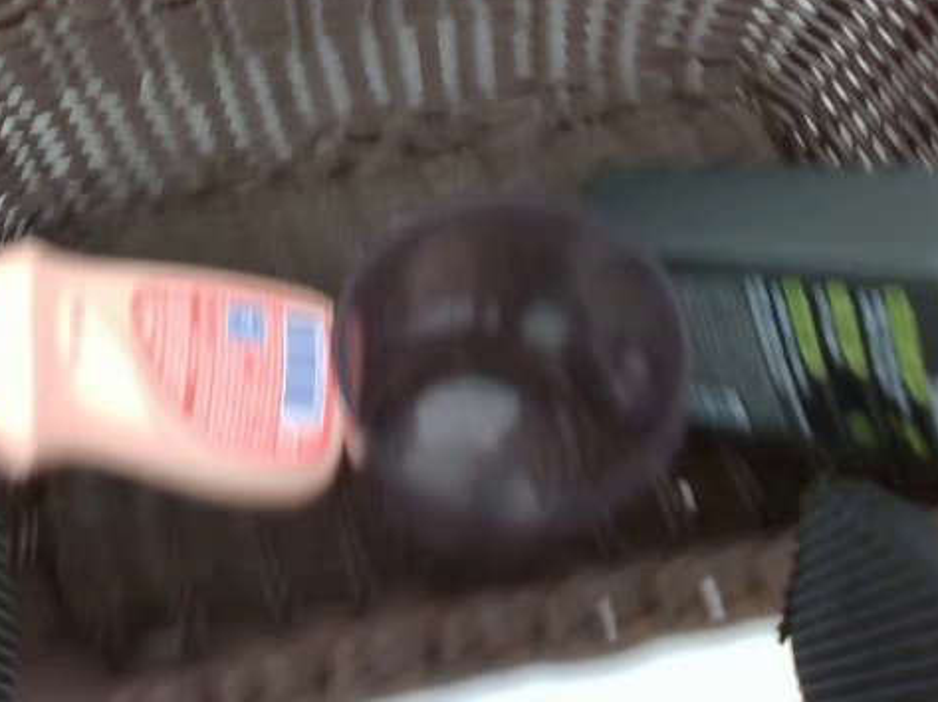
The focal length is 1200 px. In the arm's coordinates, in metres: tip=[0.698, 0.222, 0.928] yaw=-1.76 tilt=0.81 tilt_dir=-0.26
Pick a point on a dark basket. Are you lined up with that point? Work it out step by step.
Dark basket: at (242, 72)
Going straight down, the gripper lands at: (340, 623)
Gap right in the picture: about -0.023 m
Gap up in the picture: about 0.146 m
Picture right, in the arm's axes = (cos(yaw), sin(yaw)) = (cos(-1.76), sin(-1.76)) = (-0.188, -0.982)
Picture up, in the arm's axes = (-sin(yaw), cos(yaw)) = (0.982, -0.188)
Move = gap right * picture right + gap up * picture up = -0.023 * (-0.188, -0.982) + 0.146 * (0.982, -0.188) = (0.148, -0.005) m
Goal = tip + move = (0.698, 0.222) + (0.148, -0.005) = (0.846, 0.217) m
Distance to move = sqrt(0.148^2 + (-0.005)^2) = 0.148 m
Lined up (within 0.02 m)? 0.148 >= 0.02, so no
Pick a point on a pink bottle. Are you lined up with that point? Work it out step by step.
Pink bottle: at (181, 379)
Going straight down, the gripper lands at: (340, 623)
Gap right in the picture: about -0.034 m
Gap up in the picture: about 0.057 m
Picture right, in the arm's axes = (cos(yaw), sin(yaw)) = (cos(-1.76), sin(-1.76)) = (-0.188, -0.982)
Picture up, in the arm's axes = (-sin(yaw), cos(yaw)) = (0.982, -0.188)
Move = gap right * picture right + gap up * picture up = -0.034 * (-0.188, -0.982) + 0.057 * (0.982, -0.188) = (0.062, 0.023) m
Goal = tip + move = (0.698, 0.222) + (0.062, 0.023) = (0.760, 0.245) m
Distance to move = sqrt(0.062^2 + 0.023^2) = 0.066 m
Lined up (within 0.02 m)? 0.066 >= 0.02, so no
